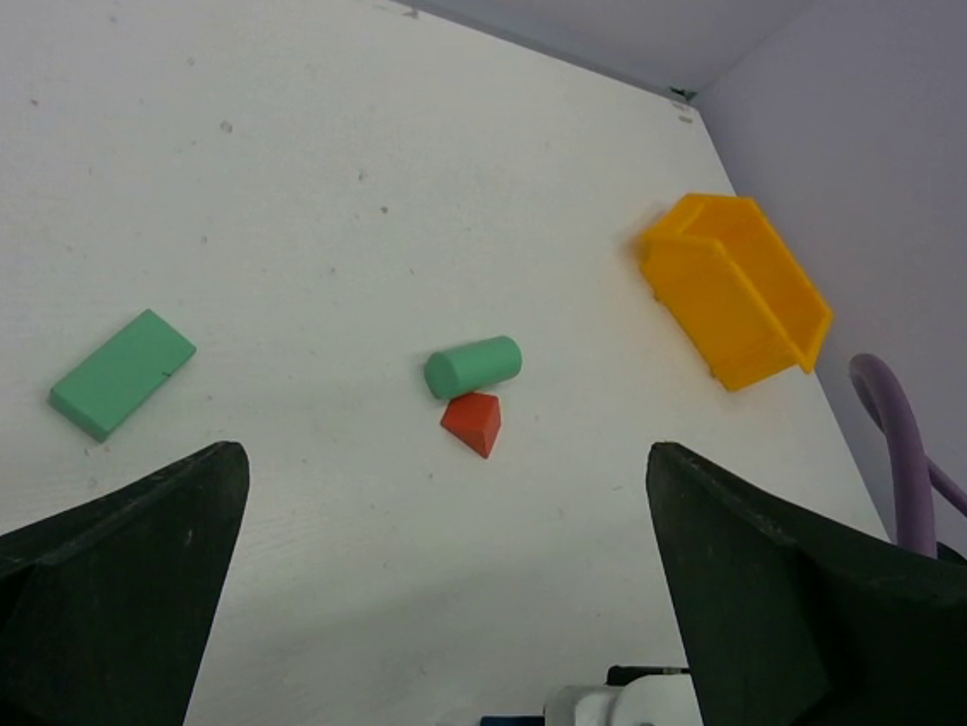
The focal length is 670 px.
### In the real world, how wide is the mint green cylinder at column 472, row 366? Report lengths in cm. No need to be exact.
3

### Which has the larger depth value, the mint green cylinder at column 472, row 366 or the mint green block at column 108, row 386?
mint green cylinder

### I'm curious how long the mint green block at column 108, row 386 is. Report lengths in cm. No need to be exact.
6

### how long is the mint green cylinder at column 472, row 366
Report lengths in cm. No need to be exact.
6

### What width must the gripper clear to close on the mint green block at column 108, row 386? Report lengths in cm. No need to be exact.
3

